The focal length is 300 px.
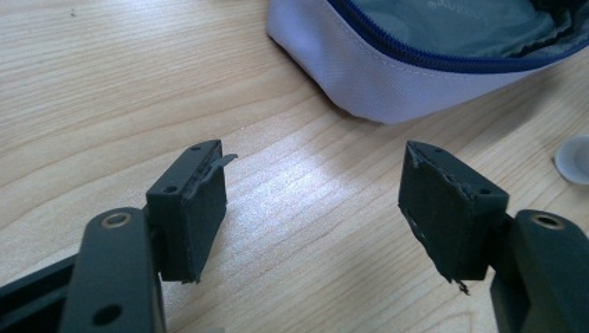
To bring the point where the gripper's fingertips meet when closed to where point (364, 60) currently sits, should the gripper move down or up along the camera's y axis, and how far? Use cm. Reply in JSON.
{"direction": "up", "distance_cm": 3.7}

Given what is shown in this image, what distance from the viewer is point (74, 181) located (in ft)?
0.36

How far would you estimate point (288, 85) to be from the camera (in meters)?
0.15

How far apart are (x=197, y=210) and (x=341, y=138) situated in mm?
89

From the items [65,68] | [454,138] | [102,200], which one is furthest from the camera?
[454,138]

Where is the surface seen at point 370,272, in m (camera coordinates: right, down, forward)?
(0.029, 0.040, 0.115)

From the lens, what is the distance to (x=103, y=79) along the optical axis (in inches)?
5.22

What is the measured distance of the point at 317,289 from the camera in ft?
0.35

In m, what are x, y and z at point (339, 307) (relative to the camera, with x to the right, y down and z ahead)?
(0.016, 0.050, 0.107)

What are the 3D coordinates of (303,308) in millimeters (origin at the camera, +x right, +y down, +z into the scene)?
(3, 49, 104)

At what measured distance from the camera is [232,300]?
101 millimetres

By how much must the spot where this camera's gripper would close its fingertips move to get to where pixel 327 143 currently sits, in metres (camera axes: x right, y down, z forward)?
(0.010, -0.006, 0.032)

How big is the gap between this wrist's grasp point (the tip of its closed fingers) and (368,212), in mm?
41

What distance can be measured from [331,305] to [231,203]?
53 millimetres

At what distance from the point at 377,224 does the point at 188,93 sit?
102 mm

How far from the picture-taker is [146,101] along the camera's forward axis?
0.13 metres

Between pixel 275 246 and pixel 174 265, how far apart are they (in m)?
0.05

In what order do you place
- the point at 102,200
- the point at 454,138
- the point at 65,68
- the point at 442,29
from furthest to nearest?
1. the point at 442,29
2. the point at 454,138
3. the point at 65,68
4. the point at 102,200

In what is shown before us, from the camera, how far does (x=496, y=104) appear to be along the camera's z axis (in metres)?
0.18

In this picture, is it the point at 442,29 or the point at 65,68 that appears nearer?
the point at 65,68

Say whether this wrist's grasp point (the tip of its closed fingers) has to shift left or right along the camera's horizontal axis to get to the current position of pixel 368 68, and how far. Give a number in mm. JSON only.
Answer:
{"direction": "right", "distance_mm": 25}

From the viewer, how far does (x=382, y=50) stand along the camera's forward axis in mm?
112

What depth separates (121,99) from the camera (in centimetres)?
13.0

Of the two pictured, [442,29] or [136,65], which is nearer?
[136,65]

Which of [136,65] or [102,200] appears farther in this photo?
[136,65]

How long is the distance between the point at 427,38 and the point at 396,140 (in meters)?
0.08

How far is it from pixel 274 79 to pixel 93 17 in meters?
0.10
